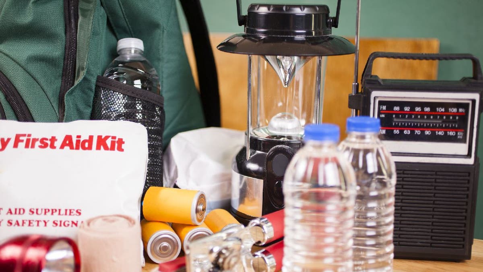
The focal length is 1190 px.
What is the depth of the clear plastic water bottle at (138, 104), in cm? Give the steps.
Edges: (143, 42), (143, 192)
True size: about 17.7 cm
Apparent size = 192 - 42 = 150 px
Depth = focal length * true size / apparent size = 1190 * 17.7 / 150 = 140.4 cm
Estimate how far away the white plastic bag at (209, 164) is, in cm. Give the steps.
Edges: (206, 127), (206, 212)
True size: about 10.4 cm
Apparent size = 212 - 127 = 85 px
Depth = focal length * true size / apparent size = 1190 * 10.4 / 85 = 145.6 cm
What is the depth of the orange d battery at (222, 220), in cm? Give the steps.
Edges: (204, 220), (240, 224)
True size: about 4.1 cm
Apparent size = sqrt((240 - 204)^2 + (224 - 220)^2) = 36 px
Depth = focal length * true size / apparent size = 1190 * 4.1 / 36 = 135.5 cm
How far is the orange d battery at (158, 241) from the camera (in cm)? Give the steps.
Edges: (159, 221), (159, 263)
True size: about 4.6 cm
Apparent size = 263 - 221 = 42 px
Depth = focal length * true size / apparent size = 1190 * 4.6 / 42 = 130.3 cm
